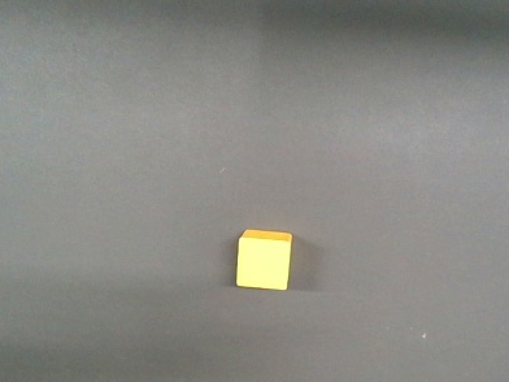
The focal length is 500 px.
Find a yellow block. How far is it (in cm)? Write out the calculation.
Location: (264, 251)
Edge pixels: (237, 257), (289, 261)
Size in the image = √((289 - 237)² + (261 - 257)²) = 52 px
Actual size ≈ 5.1 cm
Distance = focal length × actual size / size in the image = 500 × 5.1 / 52 = 49.0 cm
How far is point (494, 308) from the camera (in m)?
0.560
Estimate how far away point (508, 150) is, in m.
0.525
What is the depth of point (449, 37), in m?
0.503
